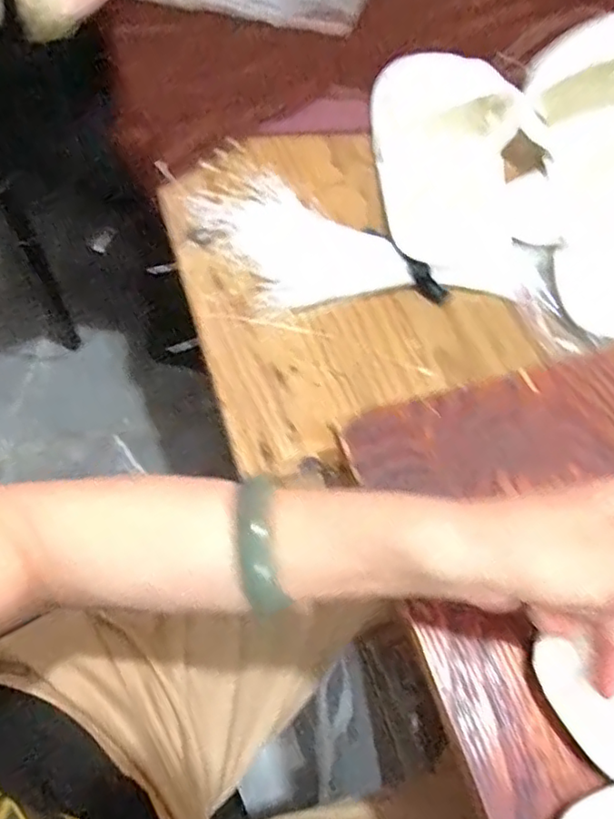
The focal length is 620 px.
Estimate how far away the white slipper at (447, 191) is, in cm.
53.0
